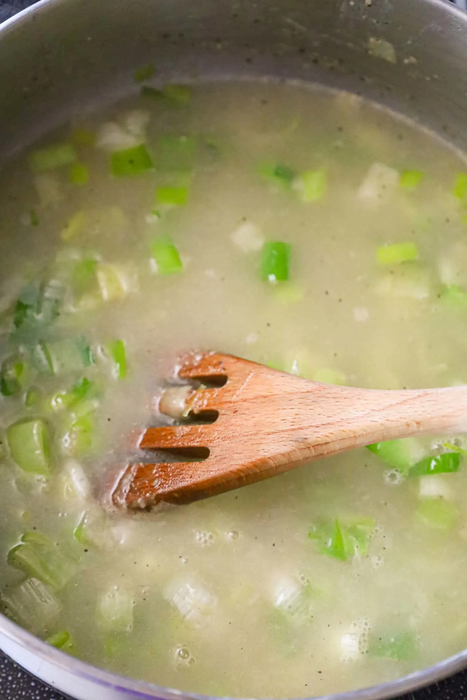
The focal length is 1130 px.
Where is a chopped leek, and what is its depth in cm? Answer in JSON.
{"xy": [42, 560], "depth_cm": 41.3}
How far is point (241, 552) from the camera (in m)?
0.422
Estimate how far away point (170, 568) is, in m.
0.417
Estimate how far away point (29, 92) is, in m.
0.466
